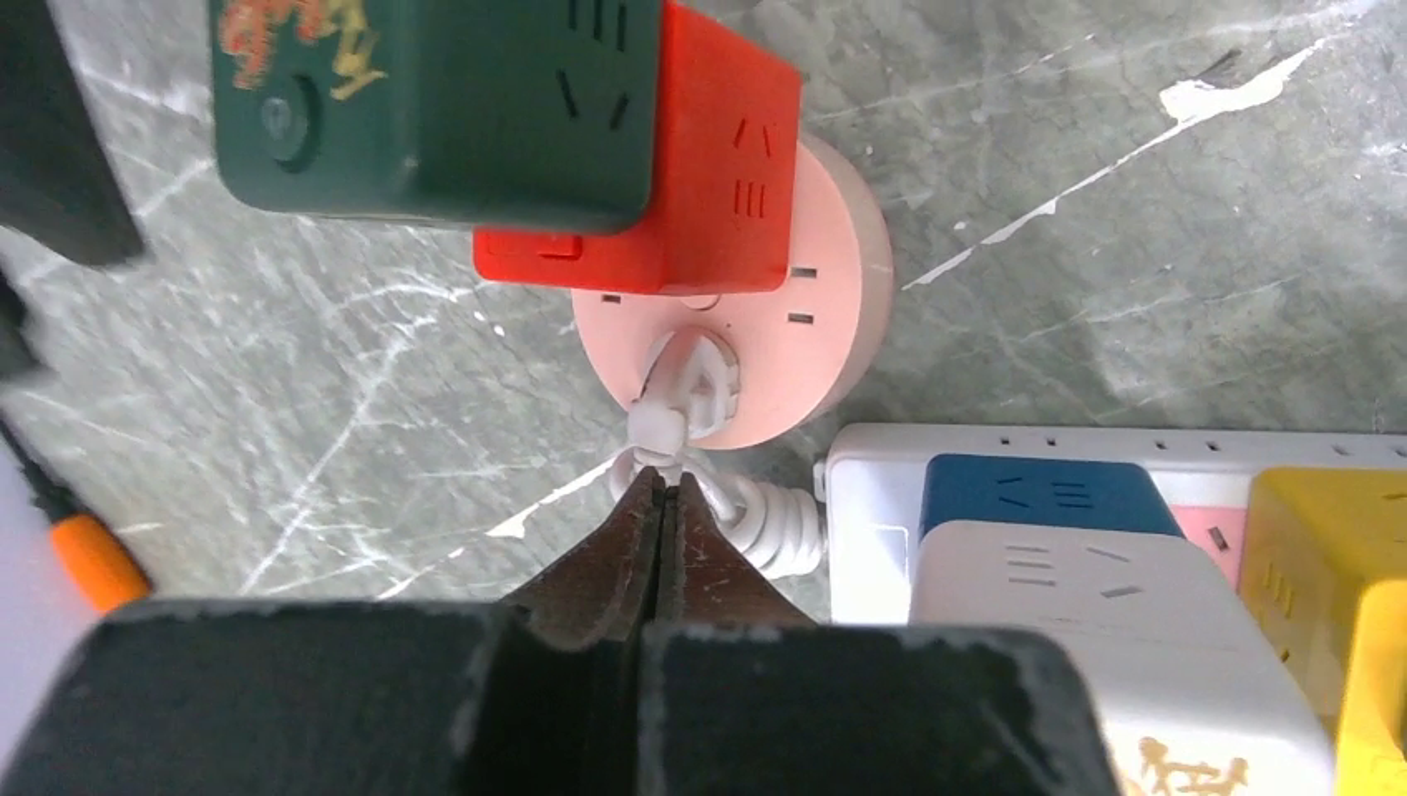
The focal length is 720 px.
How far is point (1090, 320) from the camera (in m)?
0.216
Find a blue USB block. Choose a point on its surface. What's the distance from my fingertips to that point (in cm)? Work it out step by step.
Where the fingertips would meet: pixel (672, 486), depth ≈ 14.9 cm
Blue USB block: pixel (1097, 496), depth ≈ 17.3 cm
Ahead = object depth - fingertip depth = 17.3 - 14.9 = 2.4 cm
Right of the fingertips ≈ 10.2 cm
Down from the fingertips ≈ 0.5 cm
Total distance = √(ahead² + right² + down²) = √(2.4² + 10.2² + 0.5²) = 10.5 cm
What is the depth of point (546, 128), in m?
0.107
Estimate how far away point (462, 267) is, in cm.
28.6
